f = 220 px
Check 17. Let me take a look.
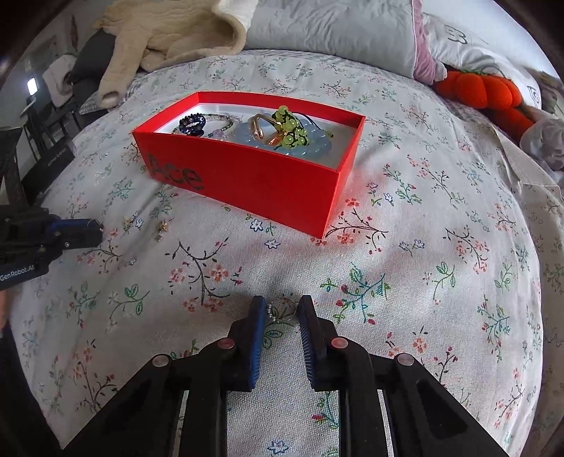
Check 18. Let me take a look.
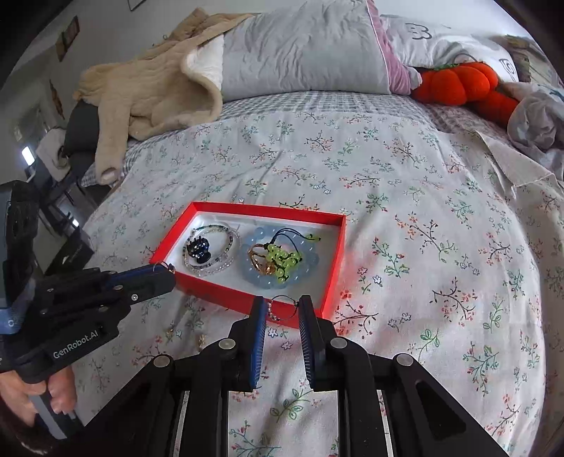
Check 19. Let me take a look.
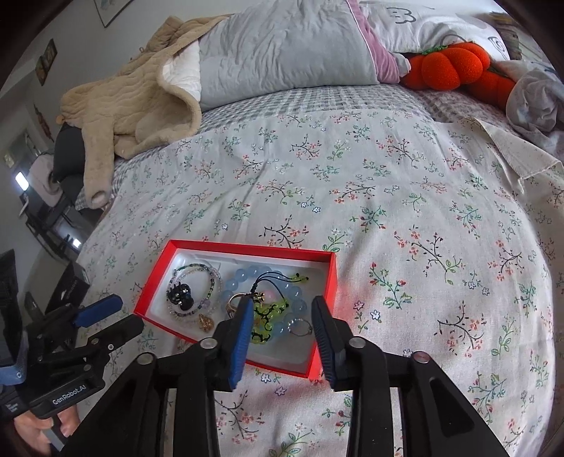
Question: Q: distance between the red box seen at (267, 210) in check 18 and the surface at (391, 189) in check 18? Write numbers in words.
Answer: Seventeen centimetres

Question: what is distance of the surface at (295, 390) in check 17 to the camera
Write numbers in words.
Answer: Nine centimetres

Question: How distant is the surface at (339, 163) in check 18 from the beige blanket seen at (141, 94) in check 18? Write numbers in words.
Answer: Ninety-seven centimetres

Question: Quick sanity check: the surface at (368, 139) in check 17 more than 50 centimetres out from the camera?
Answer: No

